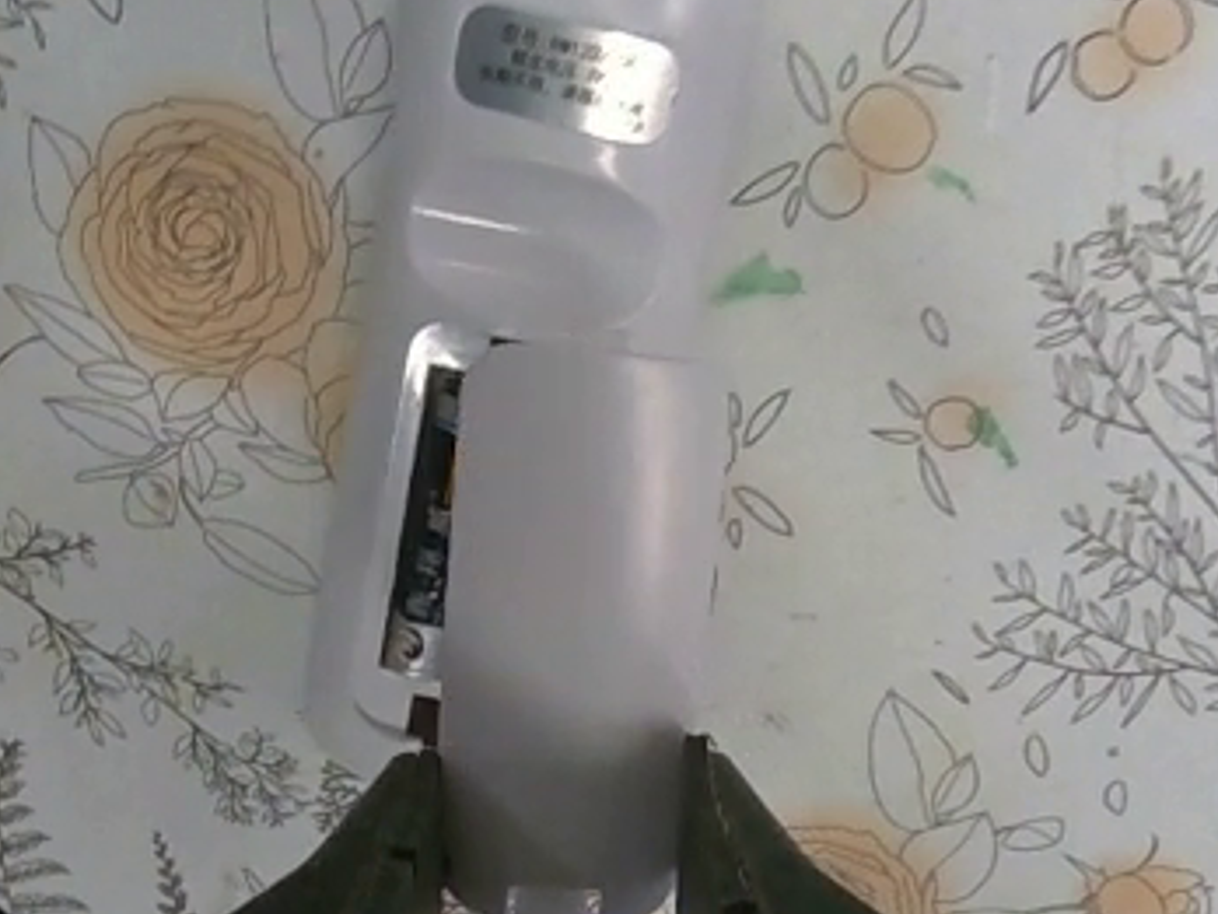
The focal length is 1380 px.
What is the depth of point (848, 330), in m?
0.198
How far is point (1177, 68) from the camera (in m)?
0.183
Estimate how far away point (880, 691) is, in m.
0.218
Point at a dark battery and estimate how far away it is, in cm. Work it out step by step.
Location: (418, 551)
Edge pixels: (408, 673), (449, 364)
Span in pixels = √((449 - 408)² + (673 - 364)²) = 312 px
Actual span ≈ 4.5 cm
Distance = focal length · actual span / span in pixels = 1380 · 4.5 / 312 = 19.9 cm
